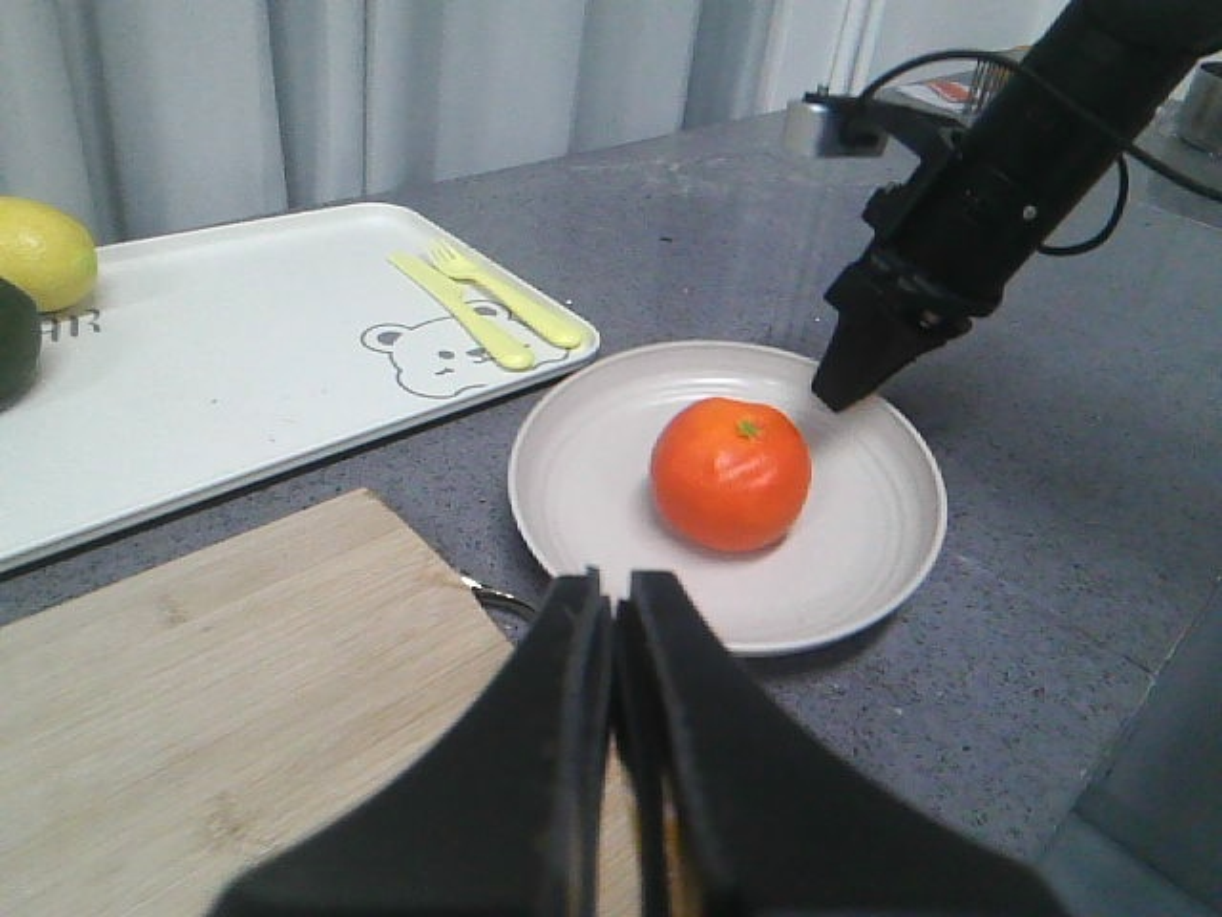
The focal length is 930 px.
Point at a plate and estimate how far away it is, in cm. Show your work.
Position in the image: (863, 545)
Edge pixels: (536, 405), (926, 571)
Apparent size = √((926 - 536)² + (571 - 405)²) = 424 px
Actual size ≈ 19.8 cm
Distance from the camera = focal length · actual size / apparent size = 930 · 19.8 / 424 = 43.4 cm
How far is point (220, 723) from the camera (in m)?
0.317
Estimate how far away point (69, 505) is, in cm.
41.4
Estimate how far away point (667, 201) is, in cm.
83.5
